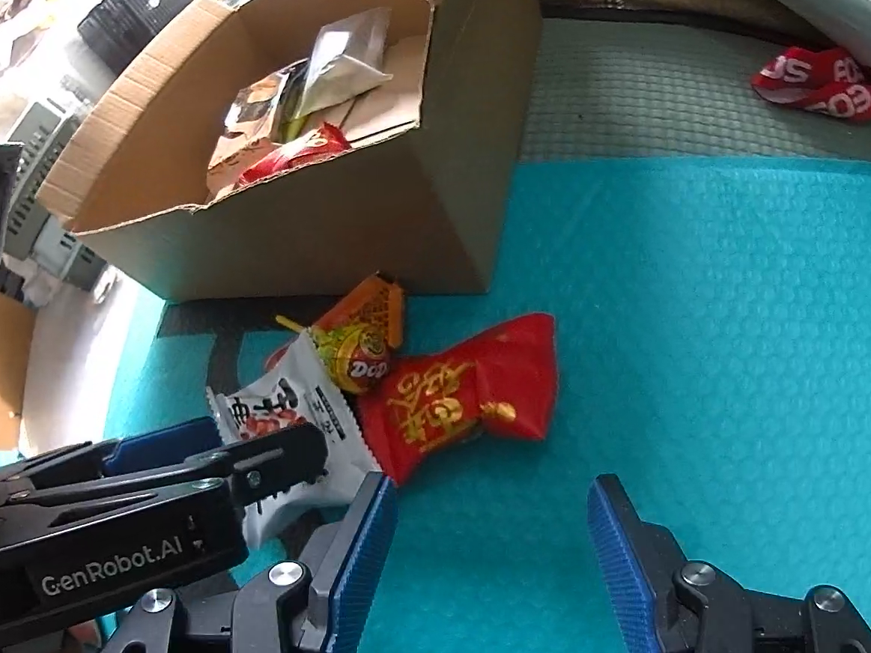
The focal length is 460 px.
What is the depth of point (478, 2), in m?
0.142
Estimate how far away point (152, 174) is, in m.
0.225
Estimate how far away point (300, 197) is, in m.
0.130
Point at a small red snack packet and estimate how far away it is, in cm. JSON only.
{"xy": [495, 380], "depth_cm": 15.1}
